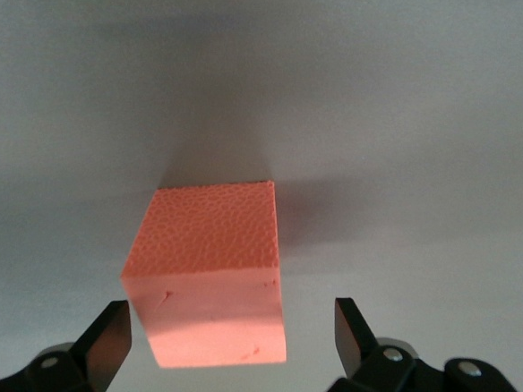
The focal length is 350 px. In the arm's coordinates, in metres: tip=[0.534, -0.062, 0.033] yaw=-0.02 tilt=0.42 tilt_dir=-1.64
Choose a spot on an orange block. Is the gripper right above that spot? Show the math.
Orange block: pixel (208, 258)
Where the gripper would land: (232, 304)
Error right in the picture ≈ -0.007 m
Error up in the picture ≈ 0.041 m
Picture right, in the arm's axes = (cos(yaw), sin(yaw)) = (cos(-0.02), sin(-0.02)) = (1.000, -0.020)
Picture up, in the arm's axes = (-sin(yaw), cos(yaw)) = (0.020, 1.000)
Move = error right × picture right + error up × picture up = -0.007 × (1.000, -0.020) + 0.041 × (0.020, 1.000) = (-0.006, 0.041) m
Target = tip + move = (0.534, -0.062) + (-0.006, 0.041) = (0.528, -0.021) m
Distance to move = √((-0.006)² + 0.041²) = 0.041 m
Lined up (within 0.02 m)? 0.041 ≥ 0.02, so no
